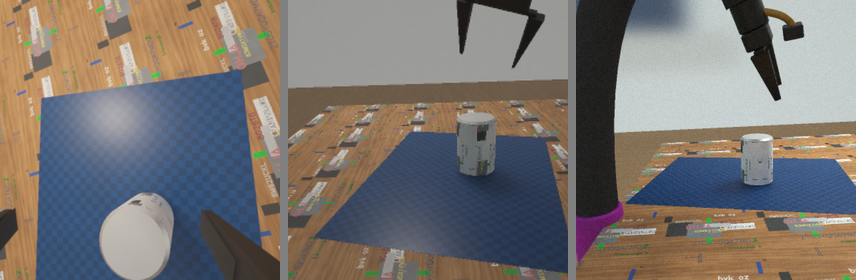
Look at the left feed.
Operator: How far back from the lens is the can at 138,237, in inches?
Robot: 7.7 inches
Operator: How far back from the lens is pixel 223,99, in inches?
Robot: 12.0 inches
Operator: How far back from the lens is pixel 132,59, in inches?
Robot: 13.5 inches
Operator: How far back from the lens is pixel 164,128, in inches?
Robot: 12.4 inches
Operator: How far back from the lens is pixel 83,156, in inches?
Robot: 13.3 inches
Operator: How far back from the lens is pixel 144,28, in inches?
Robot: 13.6 inches
